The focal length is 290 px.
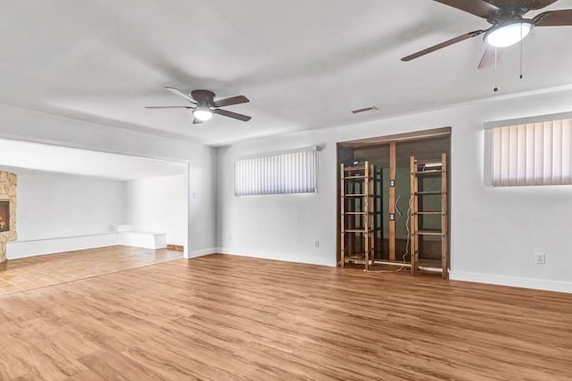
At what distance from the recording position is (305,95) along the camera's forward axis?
3.65 meters

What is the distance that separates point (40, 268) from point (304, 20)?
6.22 meters

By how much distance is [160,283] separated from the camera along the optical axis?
13.7 feet

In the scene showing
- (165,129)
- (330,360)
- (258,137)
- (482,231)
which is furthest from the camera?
(258,137)

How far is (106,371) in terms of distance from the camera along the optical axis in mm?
1954

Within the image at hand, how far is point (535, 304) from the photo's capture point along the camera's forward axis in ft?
10.5

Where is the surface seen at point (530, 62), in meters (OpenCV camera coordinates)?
(2.41, -1.26, 2.89)

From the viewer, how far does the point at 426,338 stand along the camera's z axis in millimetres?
2426

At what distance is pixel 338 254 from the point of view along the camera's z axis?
5.21m

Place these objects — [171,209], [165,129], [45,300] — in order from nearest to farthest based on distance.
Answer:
[45,300], [165,129], [171,209]

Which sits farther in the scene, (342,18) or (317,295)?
(317,295)

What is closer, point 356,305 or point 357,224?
point 356,305

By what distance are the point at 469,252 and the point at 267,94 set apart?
3.56 meters

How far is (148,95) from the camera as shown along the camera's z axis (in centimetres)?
349

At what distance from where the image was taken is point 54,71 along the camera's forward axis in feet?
9.23

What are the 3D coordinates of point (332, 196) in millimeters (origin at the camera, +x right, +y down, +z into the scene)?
(850, 112, 5285)

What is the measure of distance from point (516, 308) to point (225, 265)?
4.22 metres

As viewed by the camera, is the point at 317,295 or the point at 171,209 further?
the point at 171,209

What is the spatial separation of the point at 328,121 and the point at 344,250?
2.30 metres

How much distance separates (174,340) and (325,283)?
2.27m

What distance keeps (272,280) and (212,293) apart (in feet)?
3.16

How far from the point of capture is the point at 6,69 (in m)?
2.76

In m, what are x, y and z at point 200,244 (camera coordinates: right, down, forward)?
(-1.90, 1.20, 6.34)
